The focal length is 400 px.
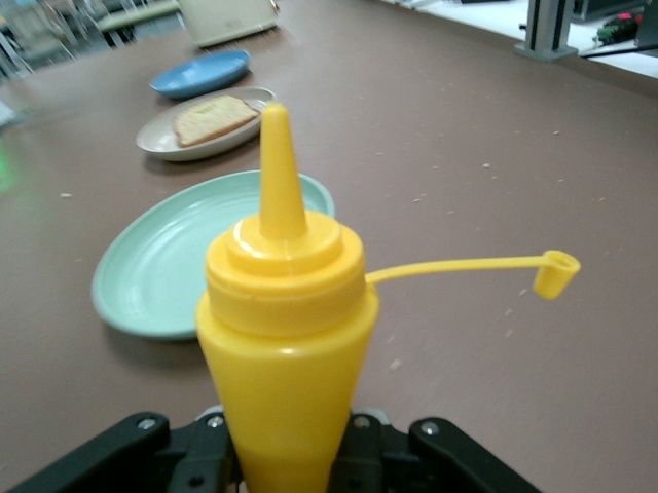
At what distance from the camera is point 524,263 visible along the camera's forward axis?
0.856 feet

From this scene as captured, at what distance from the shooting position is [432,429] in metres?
0.108

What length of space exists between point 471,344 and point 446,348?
0.014 metres

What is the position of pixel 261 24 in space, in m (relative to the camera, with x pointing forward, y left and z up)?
(1.024, 0.182, 0.582)

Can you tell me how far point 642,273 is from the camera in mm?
245

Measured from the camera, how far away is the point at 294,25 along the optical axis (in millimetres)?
1050

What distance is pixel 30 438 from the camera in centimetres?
24.7

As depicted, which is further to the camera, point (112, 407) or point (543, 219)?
point (543, 219)

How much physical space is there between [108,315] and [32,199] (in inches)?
14.74

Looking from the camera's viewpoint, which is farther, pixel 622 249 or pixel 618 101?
pixel 618 101

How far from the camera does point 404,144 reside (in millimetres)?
432

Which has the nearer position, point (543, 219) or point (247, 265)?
point (247, 265)

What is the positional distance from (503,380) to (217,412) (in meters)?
0.157

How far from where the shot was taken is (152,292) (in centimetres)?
31.8

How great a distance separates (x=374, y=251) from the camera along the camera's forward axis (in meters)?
0.311

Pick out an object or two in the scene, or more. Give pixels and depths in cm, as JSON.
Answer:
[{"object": "yellow squeeze bottle", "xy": [284, 340], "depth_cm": 8.2}]

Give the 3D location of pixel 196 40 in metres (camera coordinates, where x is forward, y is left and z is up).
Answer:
(1.015, 0.347, 0.535)

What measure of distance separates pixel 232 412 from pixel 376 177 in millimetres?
324
